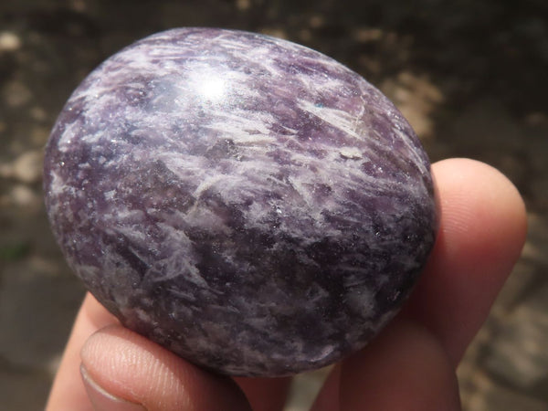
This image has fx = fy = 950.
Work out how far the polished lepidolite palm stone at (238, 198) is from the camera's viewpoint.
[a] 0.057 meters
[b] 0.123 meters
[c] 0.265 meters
b

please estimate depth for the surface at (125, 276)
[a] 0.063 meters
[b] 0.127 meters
b

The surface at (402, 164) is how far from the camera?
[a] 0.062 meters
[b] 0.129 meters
b

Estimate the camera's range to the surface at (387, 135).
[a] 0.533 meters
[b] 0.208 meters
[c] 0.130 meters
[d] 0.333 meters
c

